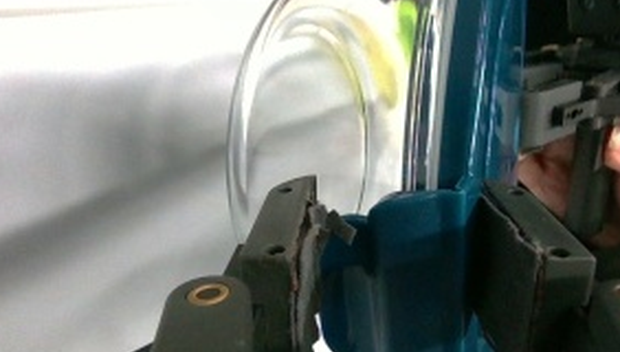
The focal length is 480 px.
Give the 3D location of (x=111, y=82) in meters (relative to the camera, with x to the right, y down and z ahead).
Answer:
(-0.086, -0.041, 0.219)

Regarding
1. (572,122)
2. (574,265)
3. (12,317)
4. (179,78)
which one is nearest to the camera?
(574,265)

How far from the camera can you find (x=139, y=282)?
185 mm

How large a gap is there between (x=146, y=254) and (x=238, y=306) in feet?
0.447

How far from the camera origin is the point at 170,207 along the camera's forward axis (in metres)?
0.210

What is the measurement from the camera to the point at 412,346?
0.097m

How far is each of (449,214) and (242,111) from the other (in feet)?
0.343

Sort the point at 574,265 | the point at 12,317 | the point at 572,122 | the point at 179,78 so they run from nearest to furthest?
the point at 574,265 < the point at 12,317 < the point at 572,122 < the point at 179,78

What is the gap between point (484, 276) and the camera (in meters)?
0.090

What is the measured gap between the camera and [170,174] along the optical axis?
218mm

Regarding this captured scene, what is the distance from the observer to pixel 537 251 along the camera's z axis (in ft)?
0.228

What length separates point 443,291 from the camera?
0.092 meters

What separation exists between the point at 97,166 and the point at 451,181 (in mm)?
151

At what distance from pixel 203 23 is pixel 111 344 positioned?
18.4cm

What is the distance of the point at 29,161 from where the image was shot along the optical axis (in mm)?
179

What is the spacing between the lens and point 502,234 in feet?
0.270

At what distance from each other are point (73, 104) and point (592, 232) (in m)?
0.283

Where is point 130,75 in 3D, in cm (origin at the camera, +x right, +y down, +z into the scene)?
(-8.1, -4.5, 22.9)

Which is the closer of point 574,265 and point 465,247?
point 574,265

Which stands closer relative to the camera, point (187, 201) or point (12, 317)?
point (12, 317)

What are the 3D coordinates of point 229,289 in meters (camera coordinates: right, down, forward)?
(-0.012, 0.017, 0.072)

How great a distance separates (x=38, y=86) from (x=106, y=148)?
0.107 feet
